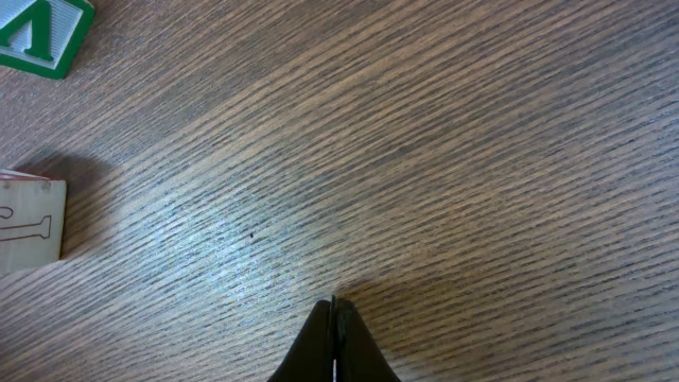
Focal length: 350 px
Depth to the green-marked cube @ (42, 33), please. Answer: Roughly 12.0 cm.
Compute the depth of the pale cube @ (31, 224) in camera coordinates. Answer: Roughly 11.8 cm.
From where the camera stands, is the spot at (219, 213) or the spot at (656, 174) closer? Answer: The spot at (656, 174).
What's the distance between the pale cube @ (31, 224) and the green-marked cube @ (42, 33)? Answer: Roughly 6.7 cm.
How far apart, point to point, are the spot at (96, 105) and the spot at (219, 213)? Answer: Roughly 6.7 cm.
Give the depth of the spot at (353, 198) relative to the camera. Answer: Roughly 10.6 cm.
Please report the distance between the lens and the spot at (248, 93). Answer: Roughly 11.4 cm.
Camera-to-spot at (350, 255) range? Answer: Roughly 10.6 cm.
